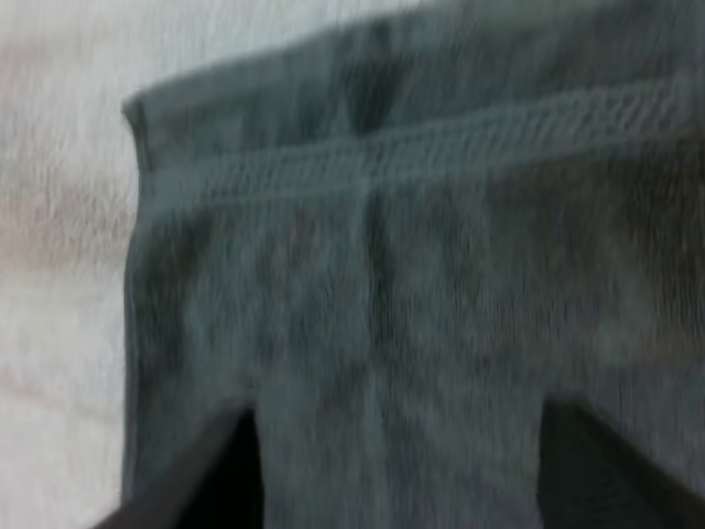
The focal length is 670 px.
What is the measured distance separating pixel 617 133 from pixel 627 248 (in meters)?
0.042

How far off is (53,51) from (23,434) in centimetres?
24.6

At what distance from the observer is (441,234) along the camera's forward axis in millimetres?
281

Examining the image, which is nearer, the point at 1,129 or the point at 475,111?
the point at 475,111

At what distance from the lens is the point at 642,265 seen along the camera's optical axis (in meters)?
0.244

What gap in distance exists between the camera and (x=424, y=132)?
285 millimetres

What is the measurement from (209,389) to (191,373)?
15 mm

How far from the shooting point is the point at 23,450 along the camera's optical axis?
44.8 cm

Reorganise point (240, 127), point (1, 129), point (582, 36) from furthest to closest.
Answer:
point (1, 129), point (240, 127), point (582, 36)

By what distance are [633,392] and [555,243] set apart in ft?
0.204

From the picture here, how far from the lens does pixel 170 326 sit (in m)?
0.365

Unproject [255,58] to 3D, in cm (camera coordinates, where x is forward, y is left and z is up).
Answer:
(32.9, 5.2, 10.6)

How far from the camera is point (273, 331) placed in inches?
13.08

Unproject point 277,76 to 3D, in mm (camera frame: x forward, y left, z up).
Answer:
(324, 40, 95)

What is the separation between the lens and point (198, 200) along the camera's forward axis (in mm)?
350

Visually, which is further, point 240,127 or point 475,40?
point 240,127

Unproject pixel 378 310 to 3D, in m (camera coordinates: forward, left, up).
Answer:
(0.302, -0.008, -0.016)

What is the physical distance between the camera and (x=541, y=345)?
0.870 feet

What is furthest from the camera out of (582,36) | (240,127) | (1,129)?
(1,129)

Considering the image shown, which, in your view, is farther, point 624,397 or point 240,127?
point 240,127

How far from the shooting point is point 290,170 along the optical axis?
1.051 ft

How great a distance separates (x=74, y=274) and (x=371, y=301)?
0.208 metres

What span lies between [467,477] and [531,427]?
0.038 m
